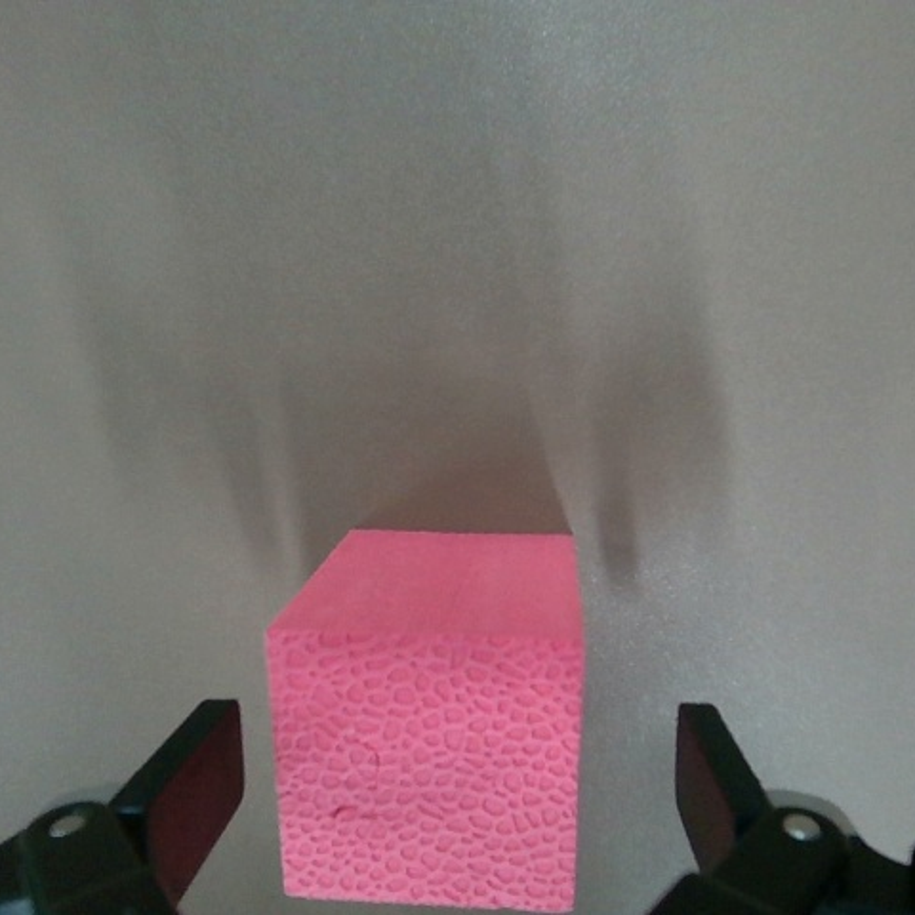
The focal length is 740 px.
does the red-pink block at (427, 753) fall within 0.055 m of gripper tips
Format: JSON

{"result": true}

